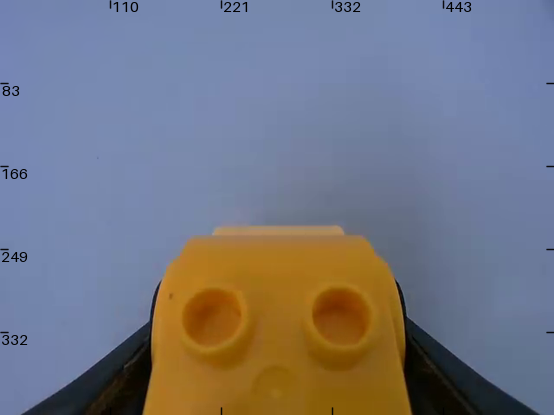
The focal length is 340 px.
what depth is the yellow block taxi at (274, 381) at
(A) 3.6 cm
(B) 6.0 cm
(B) 6.0 cm
